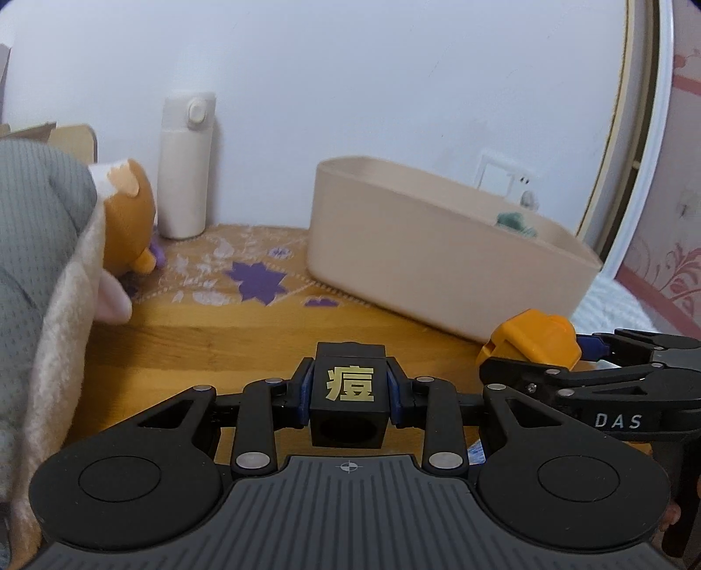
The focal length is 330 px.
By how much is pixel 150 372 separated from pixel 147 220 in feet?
0.497

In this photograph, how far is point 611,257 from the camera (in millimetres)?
602

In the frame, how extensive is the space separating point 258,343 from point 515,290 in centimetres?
21.6

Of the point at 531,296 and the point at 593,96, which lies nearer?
the point at 531,296

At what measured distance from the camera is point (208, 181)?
39.3 cm

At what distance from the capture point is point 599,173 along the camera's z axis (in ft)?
1.983

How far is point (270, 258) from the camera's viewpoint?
36.5cm

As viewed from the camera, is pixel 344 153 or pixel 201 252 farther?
pixel 344 153

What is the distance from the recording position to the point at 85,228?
147mm

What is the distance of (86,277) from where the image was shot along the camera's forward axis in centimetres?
13.7

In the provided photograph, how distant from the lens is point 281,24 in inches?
12.06

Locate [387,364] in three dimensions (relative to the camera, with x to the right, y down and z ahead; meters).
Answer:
(0.015, 0.031, 0.134)

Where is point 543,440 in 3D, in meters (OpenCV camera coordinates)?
(0.045, 0.035, 0.062)

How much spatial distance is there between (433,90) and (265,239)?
326mm

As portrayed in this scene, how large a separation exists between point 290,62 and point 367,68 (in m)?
0.104

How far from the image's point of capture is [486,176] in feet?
1.684

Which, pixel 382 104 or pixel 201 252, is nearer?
pixel 201 252

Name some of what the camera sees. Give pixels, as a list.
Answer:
- grey plush (40,246)
